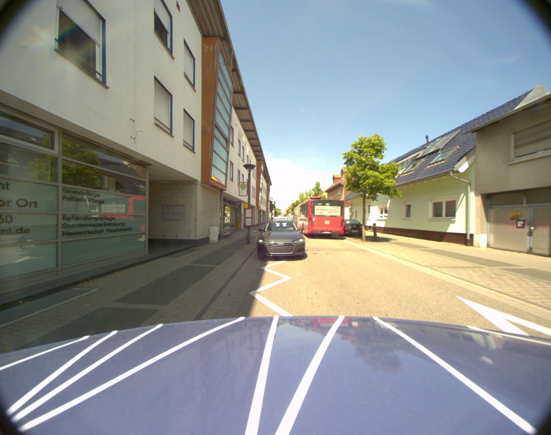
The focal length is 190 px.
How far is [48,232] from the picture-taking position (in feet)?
12.3

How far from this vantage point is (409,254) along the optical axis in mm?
8870

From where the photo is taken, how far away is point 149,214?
10.6m

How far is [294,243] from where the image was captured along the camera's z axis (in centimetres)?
695

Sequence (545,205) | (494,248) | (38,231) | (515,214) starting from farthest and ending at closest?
(494,248)
(515,214)
(545,205)
(38,231)

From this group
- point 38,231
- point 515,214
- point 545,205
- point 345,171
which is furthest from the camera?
point 345,171

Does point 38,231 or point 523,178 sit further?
point 523,178

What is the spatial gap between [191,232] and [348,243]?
9.50 metres

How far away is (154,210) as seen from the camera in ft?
29.8

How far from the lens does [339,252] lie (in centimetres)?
919

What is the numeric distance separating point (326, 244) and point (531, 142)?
31.1 feet

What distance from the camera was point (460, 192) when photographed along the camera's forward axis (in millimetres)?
10776

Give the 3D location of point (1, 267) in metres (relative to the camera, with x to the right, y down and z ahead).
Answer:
(-4.49, 0.78, 3.16)

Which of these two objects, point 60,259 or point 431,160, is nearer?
point 60,259

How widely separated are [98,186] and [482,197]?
16138 mm

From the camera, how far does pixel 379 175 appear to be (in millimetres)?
11752

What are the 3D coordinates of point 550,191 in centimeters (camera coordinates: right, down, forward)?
(1060, -108, 749)

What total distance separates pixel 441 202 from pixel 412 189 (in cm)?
269

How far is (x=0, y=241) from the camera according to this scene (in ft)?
10.4

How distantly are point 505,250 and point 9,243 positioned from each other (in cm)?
1613

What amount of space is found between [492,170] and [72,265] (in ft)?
52.0

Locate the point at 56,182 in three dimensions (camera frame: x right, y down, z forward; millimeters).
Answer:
(-4415, -742, 3881)

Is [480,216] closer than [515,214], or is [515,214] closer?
[515,214]
